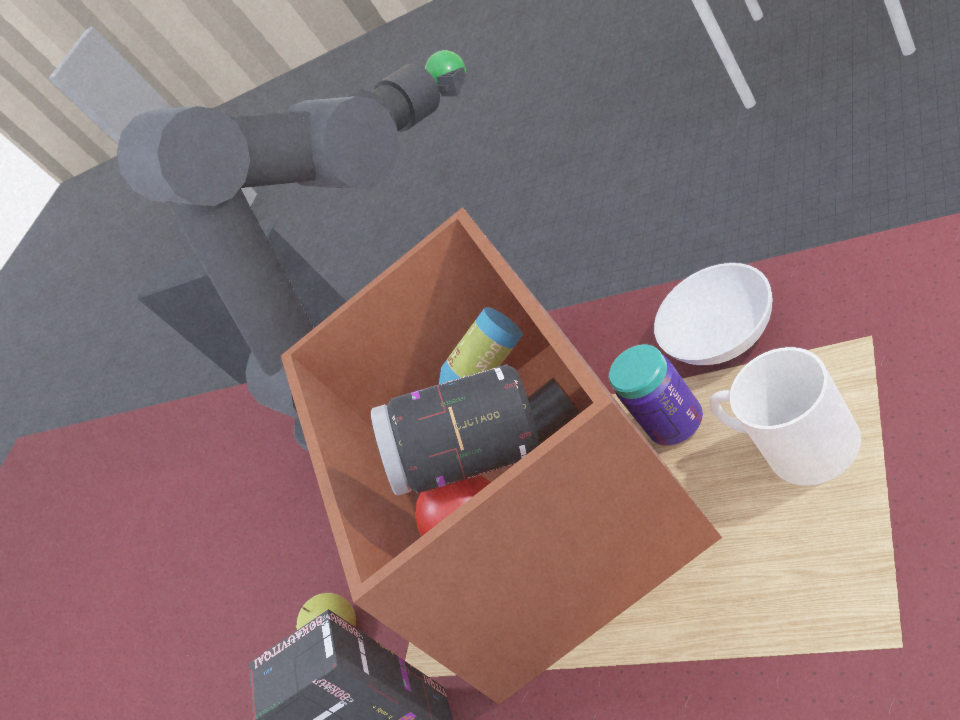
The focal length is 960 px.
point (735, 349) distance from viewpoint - 0.95 m
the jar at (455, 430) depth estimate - 0.80 m
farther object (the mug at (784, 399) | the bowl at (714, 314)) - The bowl
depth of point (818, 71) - 2.36 m
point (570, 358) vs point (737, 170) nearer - Point (570, 358)
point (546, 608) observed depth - 0.84 m
